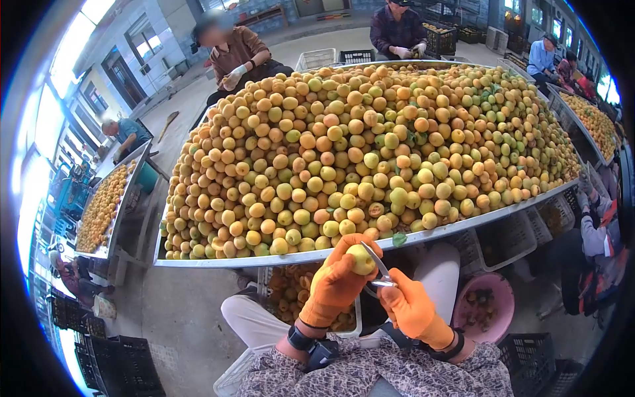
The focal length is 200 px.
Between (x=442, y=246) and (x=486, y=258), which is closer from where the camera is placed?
(x=442, y=246)

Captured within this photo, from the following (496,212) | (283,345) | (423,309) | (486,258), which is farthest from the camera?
(486,258)

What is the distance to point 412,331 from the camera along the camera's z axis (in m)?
0.21

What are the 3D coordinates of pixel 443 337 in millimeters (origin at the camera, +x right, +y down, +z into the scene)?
(170, 202, 204)

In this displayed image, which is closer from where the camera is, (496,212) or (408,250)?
(496,212)

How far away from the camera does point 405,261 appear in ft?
2.42

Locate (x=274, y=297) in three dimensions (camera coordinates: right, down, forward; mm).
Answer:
(-188, 364, 666)

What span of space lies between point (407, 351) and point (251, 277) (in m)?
0.79

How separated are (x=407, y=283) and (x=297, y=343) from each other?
20.7 centimetres

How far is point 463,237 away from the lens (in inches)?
26.47

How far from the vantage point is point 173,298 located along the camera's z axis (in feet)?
2.83

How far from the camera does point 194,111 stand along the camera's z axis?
1.98m

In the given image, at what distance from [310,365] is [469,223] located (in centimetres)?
49.9

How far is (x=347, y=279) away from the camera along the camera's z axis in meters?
0.29

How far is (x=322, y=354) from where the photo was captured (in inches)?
9.82

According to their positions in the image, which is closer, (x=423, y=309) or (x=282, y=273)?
(x=423, y=309)

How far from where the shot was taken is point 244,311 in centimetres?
45.2

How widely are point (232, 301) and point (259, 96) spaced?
0.63m

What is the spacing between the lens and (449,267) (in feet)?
1.50

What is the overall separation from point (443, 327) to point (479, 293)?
0.71 metres

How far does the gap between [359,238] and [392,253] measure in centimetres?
55.2

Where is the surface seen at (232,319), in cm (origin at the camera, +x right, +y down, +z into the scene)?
(-25.4, 33.1, 43.7)

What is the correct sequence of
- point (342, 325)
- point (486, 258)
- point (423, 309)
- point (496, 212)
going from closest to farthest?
point (423, 309)
point (496, 212)
point (342, 325)
point (486, 258)
